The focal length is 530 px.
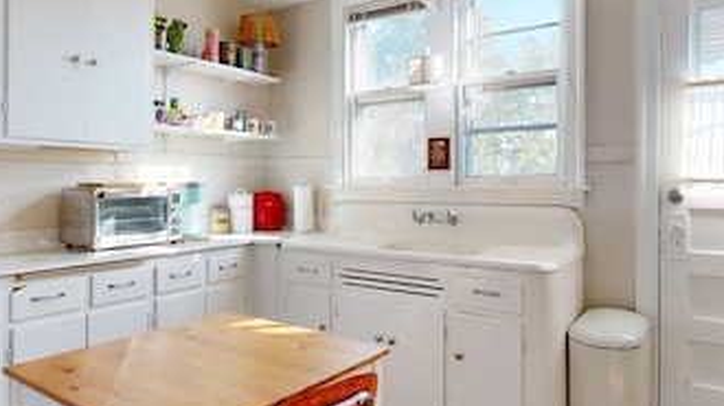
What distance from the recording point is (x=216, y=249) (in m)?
2.98

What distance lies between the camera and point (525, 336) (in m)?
2.27

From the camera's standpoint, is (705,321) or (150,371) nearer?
(150,371)

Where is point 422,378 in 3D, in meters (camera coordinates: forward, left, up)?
(2.55, -0.29, -0.83)

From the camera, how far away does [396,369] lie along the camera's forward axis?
8.64 feet

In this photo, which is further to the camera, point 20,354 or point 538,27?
point 538,27

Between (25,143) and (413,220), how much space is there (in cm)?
202

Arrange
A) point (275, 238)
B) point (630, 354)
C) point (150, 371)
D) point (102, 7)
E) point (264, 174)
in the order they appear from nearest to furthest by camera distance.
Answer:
point (150, 371), point (630, 354), point (102, 7), point (275, 238), point (264, 174)

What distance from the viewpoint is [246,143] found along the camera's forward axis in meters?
3.84

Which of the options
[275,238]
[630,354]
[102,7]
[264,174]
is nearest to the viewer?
[630,354]

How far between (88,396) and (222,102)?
8.82 ft

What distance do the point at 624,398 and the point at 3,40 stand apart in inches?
119

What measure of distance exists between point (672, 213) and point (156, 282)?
8.21ft

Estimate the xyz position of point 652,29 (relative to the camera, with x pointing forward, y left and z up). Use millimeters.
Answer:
(2450, -1384, 826)

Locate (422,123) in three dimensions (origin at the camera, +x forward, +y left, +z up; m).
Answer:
(3.25, -0.38, 0.49)

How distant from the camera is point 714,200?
7.68 ft

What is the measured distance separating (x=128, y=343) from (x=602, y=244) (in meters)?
2.15

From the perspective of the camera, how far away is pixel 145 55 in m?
2.82

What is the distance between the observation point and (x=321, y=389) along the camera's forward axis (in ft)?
3.95

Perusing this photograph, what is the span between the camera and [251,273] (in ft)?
10.5

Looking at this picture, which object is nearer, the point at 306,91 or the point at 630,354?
the point at 630,354

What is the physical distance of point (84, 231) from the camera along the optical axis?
2660 mm

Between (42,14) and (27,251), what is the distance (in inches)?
44.9
